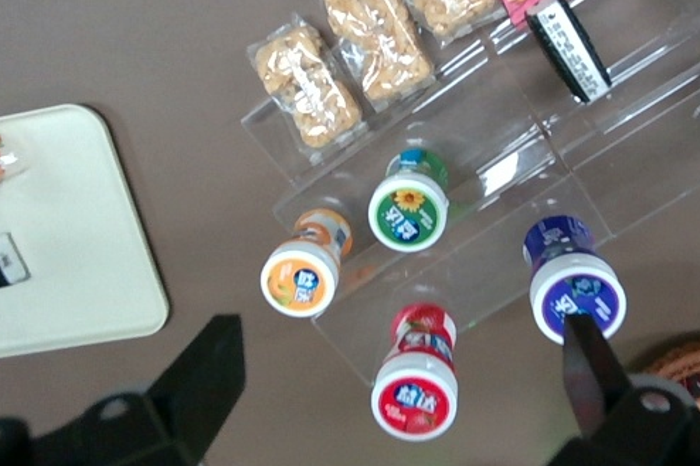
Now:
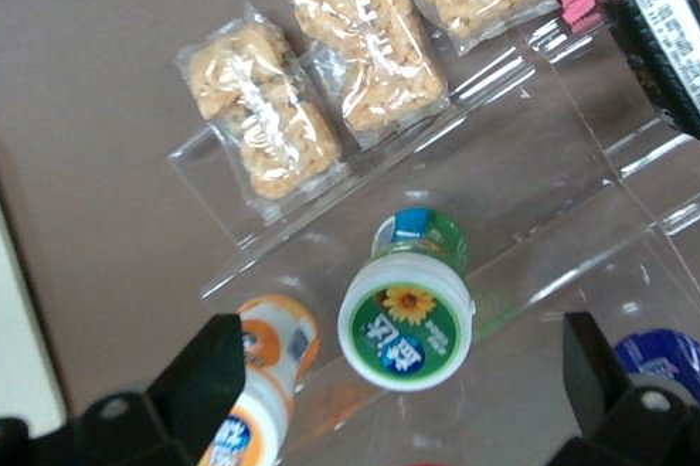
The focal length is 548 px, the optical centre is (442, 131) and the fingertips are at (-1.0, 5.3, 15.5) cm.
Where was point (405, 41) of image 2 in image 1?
[404, 39]
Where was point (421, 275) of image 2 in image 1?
[416, 183]
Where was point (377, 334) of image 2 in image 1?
[391, 218]
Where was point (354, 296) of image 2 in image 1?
[377, 196]
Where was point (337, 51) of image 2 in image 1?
[358, 45]
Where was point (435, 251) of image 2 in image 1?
[425, 172]
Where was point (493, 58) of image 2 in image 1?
[464, 48]
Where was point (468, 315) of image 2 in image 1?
[444, 206]
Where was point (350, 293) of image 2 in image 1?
[375, 195]
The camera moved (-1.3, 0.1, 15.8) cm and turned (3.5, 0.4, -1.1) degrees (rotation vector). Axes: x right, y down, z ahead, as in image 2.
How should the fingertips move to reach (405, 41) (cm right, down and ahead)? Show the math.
In image 1: (404, 39)
Lens distortion: small
Without the rotation = (404, 39) rotated by (-3.5, -0.4, 1.1) degrees = (402, 72)
Disparity in y = 72 - 41 = 31 px
Pixels from centre = 72 - 131 = -59 px
Depth = (focal length · move down - pixels from centre · move ahead) / disparity = (548 · 0.1 - (-59) · 15.8) / 31 = (54.8 - (-932.2)) / 31 = 987 / 31 = 31.8 cm
Right of the camera = (x - centre x) · depth / focal length = (405 - 442) · 31.8 / 548 = -2.1 cm
Down from the camera = (y - centre y) · depth / focal length = (41 - 131) · 31.8 / 548 = -5.2 cm
From the fingertips = (right, down, depth) - fingertips = (-2.1, -5.2, 31.8) - (-1.0, 5.3, 15.5) = (-1.1, -10.5, 16.3) cm
Between the fingers? no
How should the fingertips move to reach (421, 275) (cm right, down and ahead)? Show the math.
In image 1: (416, 183)
Lens distortion: small
Without the rotation = (416, 183) rotated by (-3.5, -0.4, 1.1) degrees = (411, 216)
Disparity in y = 216 - 275 = -59 px
Pixels from centre = 216 - 131 = 85 px
Depth = (focal length · move down - pixels from centre · move ahead) / disparity = (548 · 0.1 - 85 · 15.8) / (-59) = (54.8 - 1343) / (-59) = -1288.2 / (-59) = 21.8 cm
Right of the camera = (x - centre x) · depth / focal length = (421 - 442) · 21.8 / 548 = -0.8 cm
Down from the camera = (y - centre y) · depth / focal length = (275 - 131) · 21.8 / 548 = 5.7 cm
From the fingertips = (right, down, depth) - fingertips = (-0.8, 5.7, 21.8) - (-1.0, 5.3, 15.5) = (0.2, 0.4, 6.3) cm
Between the fingers? no
